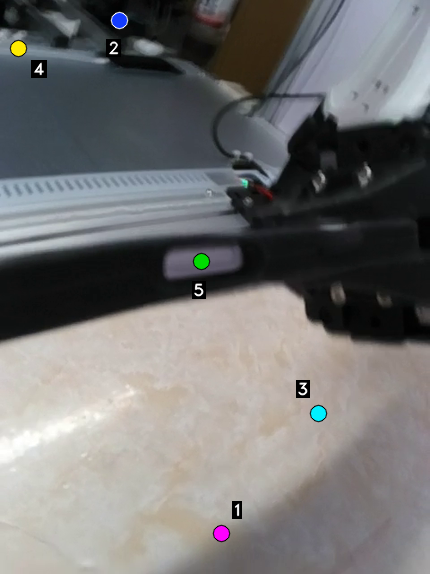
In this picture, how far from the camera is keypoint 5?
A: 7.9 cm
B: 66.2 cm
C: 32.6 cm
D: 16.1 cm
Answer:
A
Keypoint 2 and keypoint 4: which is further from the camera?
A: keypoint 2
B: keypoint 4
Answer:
A
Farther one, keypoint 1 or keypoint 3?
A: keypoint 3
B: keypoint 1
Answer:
A
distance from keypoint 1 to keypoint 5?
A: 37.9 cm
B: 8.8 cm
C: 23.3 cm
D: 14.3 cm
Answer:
C
